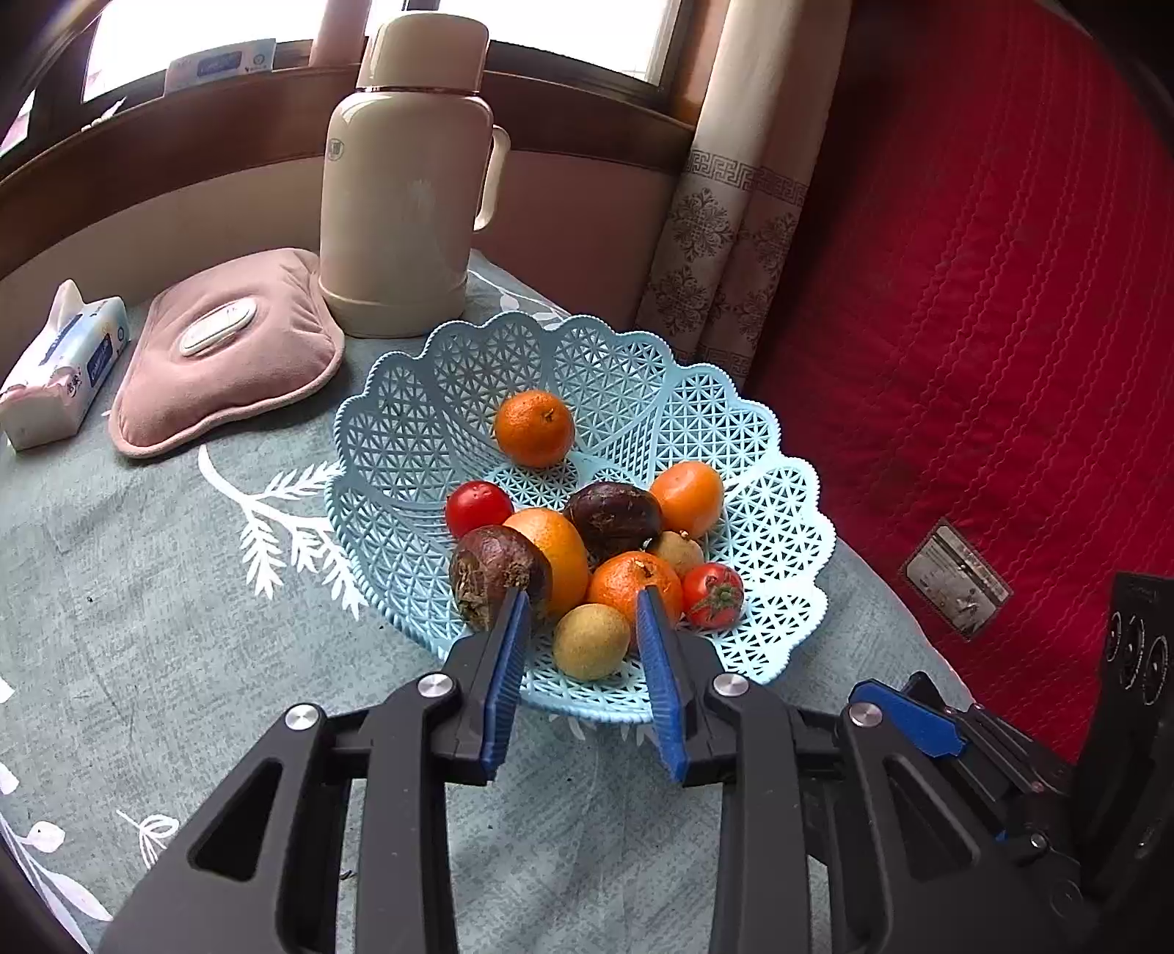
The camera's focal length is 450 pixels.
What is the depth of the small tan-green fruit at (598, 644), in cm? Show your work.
Physical size ≈ 2.5 cm
Edges: (554, 632), (627, 653)
Size in the image = sqrt((627 - 554)^2 + (653 - 632)^2) = 76 px
Distance = focal length * physical size / size in the image = 450 * 2.5 / 76 = 14.8 cm
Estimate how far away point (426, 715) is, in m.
0.069
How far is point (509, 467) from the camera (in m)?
0.235
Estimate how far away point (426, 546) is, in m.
0.177
